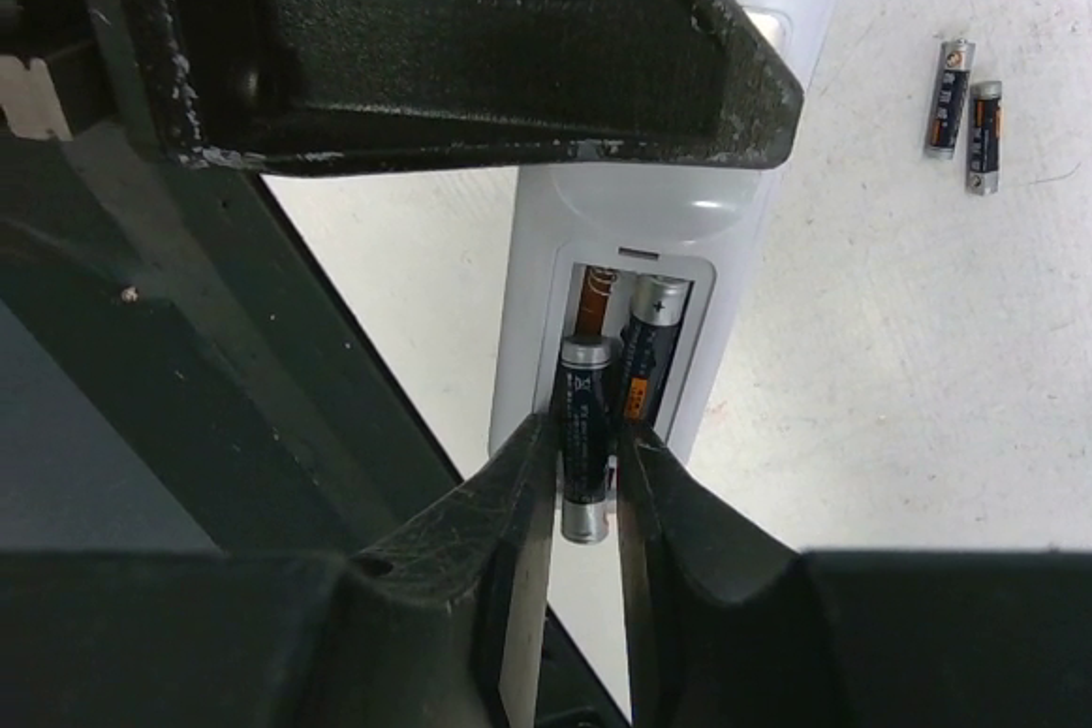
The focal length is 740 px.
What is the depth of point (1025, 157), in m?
0.291
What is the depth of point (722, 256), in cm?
12.4
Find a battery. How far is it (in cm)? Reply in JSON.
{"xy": [953, 53], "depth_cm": 26.8}
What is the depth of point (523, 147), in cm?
10.1
